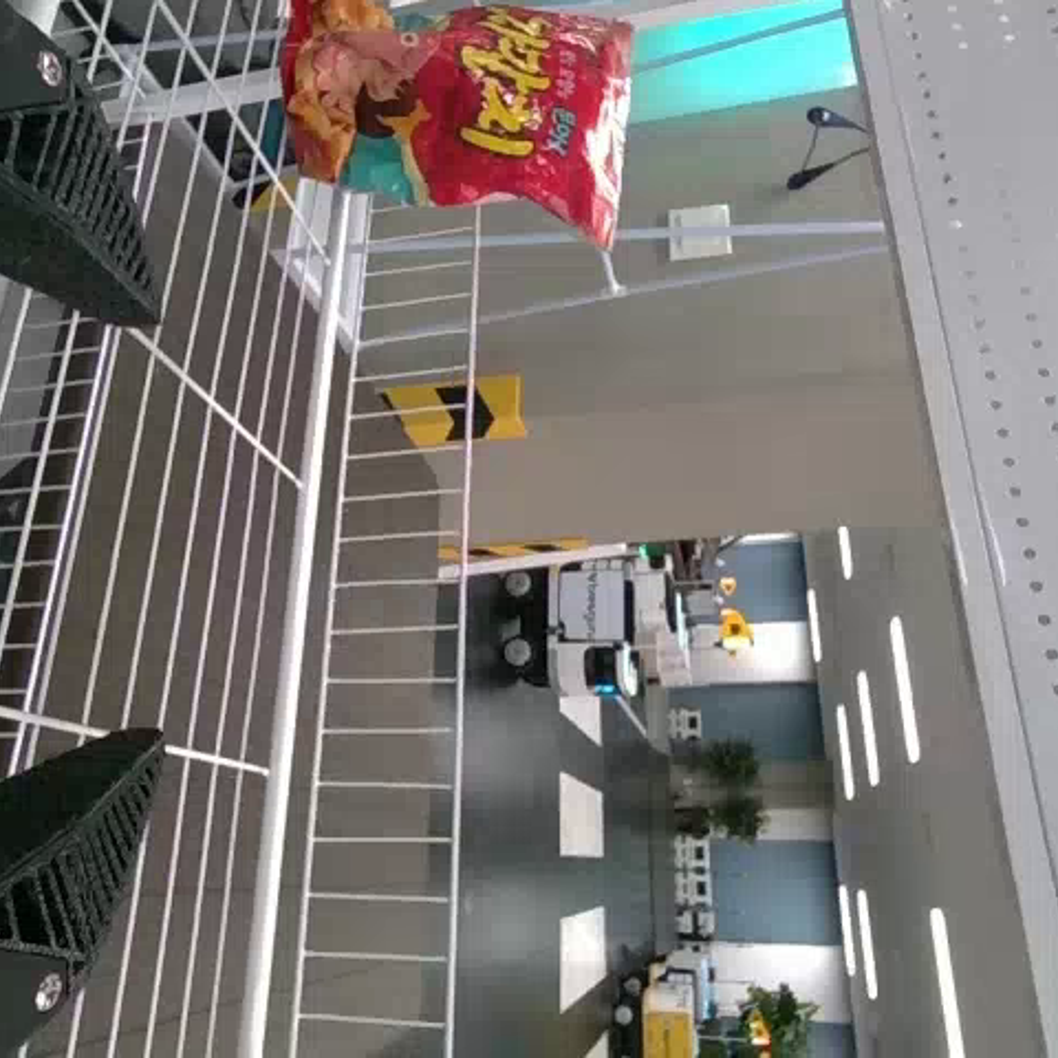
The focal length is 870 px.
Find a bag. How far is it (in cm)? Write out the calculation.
Pixel: (457, 106)
Opposite edges: (282, 93), (625, 136)
Apparent size = √((625 - 282)² + (136 - 93)²) = 346 px
Physical size ≈ 20.8 cm
Distance = focal length × physical size / apparent size = 870 × 20.8 / 346 = 52.3 cm
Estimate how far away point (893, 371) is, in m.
1.511
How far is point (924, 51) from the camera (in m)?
0.522
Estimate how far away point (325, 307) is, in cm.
55.7
